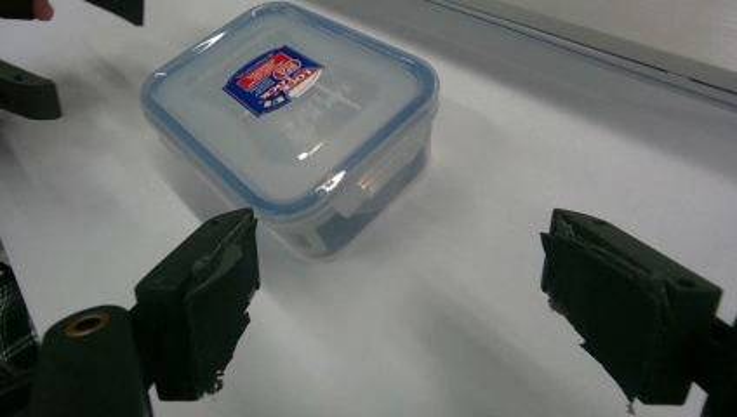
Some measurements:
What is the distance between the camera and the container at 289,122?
15.0 cm
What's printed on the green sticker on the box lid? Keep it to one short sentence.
The sticker on the lid is blue and red, not green.
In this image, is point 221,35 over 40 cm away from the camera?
No
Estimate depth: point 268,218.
13.3 cm
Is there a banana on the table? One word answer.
No
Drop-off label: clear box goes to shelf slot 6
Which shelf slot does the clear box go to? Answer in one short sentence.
The clear box goes to shelf slot 6.
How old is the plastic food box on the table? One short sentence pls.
I can't tell its age from the photo.
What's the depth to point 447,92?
21.5 cm
